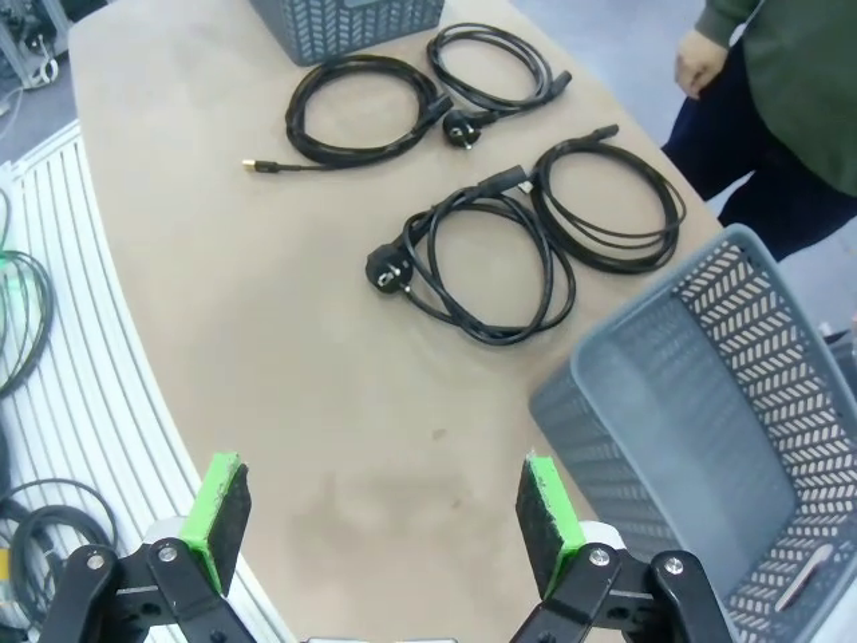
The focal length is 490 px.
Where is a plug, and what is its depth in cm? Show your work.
Location: (388, 264)
Edge pixels: (374, 250), (402, 288)
Size in the image = √((402 − 374)² + (288 − 250)²) = 47 px
Actual size ≈ 3.9 cm
Depth = focal length × actual size / size in the image = 490 × 3.9 / 47 = 40.7 cm
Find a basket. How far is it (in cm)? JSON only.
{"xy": [698, 418], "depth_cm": 41.1}
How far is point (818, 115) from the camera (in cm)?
48.4
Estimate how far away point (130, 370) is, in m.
0.523
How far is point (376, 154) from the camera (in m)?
0.453
